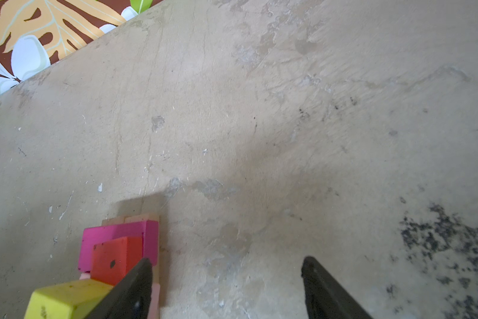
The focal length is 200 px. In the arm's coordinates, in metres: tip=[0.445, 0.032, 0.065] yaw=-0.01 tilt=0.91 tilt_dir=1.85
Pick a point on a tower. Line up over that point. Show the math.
Tower: at (119, 248)
Going straight down, the gripper lands at: (249, 260)
Error right in the image ≈ -0.072 m
Error up in the image ≈ 0.008 m
Image right, in the arm's axes = (cos(yaw), sin(yaw)) = (cos(-0.01), sin(-0.01)) = (1.000, -0.010)
Image up, in the arm's axes = (-sin(yaw), cos(yaw)) = (0.010, 1.000)
Move = error right · image right + error up · image up = -0.072 · (1.000, -0.010) + 0.008 · (0.010, 1.000) = (-0.072, 0.009) m
Target = tip + move = (0.445, 0.032) + (-0.072, 0.009) = (0.373, 0.041) m
Length of the move = √((-0.072)² + 0.009²) = 0.073 m
Lined up before moving (within 0.02 m)? 0.073 ≥ 0.02, so no
